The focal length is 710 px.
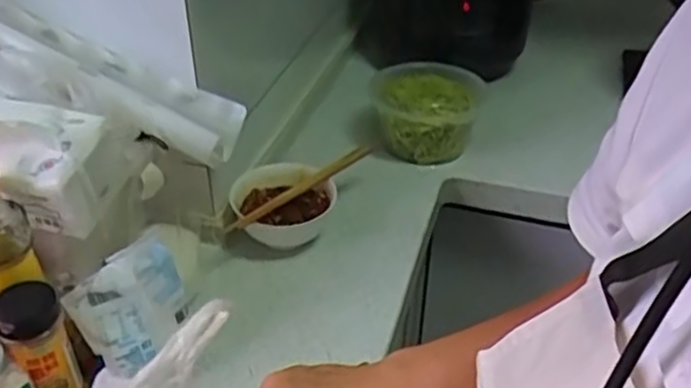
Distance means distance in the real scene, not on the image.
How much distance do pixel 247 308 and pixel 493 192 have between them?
0.413 meters

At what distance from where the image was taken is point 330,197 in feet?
2.885

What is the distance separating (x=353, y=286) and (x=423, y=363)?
367mm

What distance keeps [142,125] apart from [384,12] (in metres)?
0.613

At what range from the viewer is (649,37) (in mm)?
1359

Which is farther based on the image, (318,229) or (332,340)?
(318,229)

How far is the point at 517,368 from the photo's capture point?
318 millimetres

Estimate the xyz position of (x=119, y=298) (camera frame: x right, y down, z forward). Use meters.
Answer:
(-0.207, 0.096, 0.644)

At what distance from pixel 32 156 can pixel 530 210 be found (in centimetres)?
66.9

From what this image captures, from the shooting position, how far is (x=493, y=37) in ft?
3.799

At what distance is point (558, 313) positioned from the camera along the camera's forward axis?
12.18 inches

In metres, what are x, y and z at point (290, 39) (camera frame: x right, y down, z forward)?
(-0.080, -0.223, 1.018)

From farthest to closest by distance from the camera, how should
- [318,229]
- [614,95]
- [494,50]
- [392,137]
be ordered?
[614,95] → [494,50] → [392,137] → [318,229]

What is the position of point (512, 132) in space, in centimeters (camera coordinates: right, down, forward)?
(29.7, -11.0, 125.7)

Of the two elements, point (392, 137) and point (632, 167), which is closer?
point (632, 167)

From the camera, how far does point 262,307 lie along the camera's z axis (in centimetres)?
78.1

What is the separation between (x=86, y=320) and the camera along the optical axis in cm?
63.9

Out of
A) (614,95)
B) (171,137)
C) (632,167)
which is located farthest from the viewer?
(614,95)

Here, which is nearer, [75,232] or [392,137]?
[75,232]

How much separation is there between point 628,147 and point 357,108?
40.48 inches

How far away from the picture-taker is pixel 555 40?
1270 mm

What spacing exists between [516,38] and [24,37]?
79.6cm

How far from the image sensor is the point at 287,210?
0.836 m
